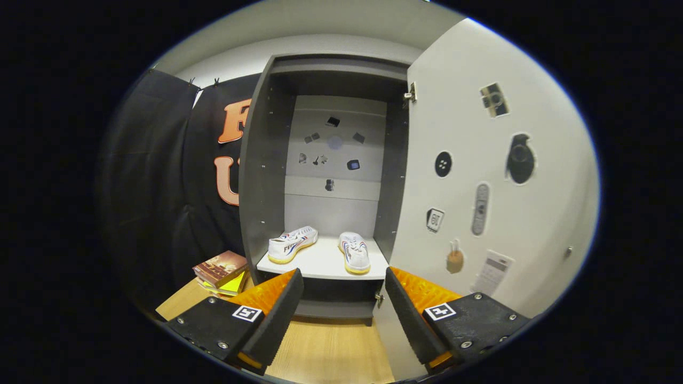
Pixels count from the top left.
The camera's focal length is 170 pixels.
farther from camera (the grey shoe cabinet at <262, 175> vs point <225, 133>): point <225, 133>
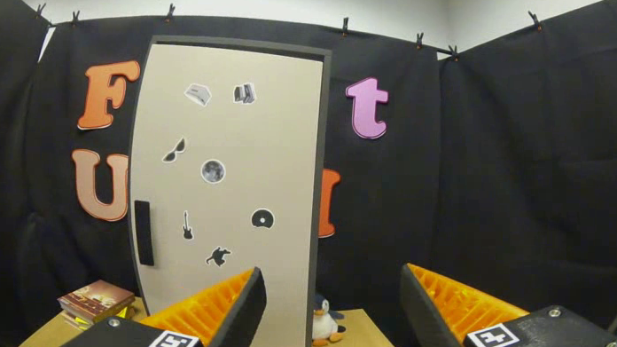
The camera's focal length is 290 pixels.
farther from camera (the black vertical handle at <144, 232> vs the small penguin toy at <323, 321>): the small penguin toy
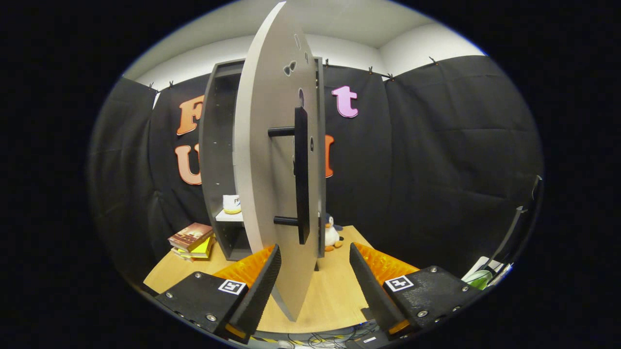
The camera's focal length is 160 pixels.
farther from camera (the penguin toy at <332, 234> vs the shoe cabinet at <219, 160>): the penguin toy
